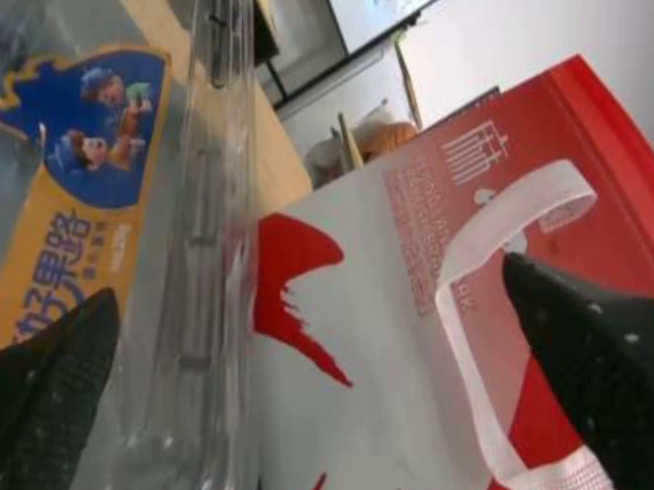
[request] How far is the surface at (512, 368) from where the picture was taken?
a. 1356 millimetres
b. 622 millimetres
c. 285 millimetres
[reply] c. 285 millimetres
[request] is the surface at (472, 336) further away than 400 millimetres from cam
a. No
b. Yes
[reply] a. No
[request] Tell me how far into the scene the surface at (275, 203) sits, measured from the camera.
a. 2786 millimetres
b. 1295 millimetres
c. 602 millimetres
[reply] c. 602 millimetres
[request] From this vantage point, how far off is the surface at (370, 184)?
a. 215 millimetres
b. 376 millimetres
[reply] b. 376 millimetres
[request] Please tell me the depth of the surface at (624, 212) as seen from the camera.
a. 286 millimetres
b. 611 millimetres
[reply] a. 286 millimetres
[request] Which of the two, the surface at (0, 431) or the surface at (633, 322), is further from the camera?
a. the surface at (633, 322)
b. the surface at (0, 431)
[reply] a. the surface at (633, 322)
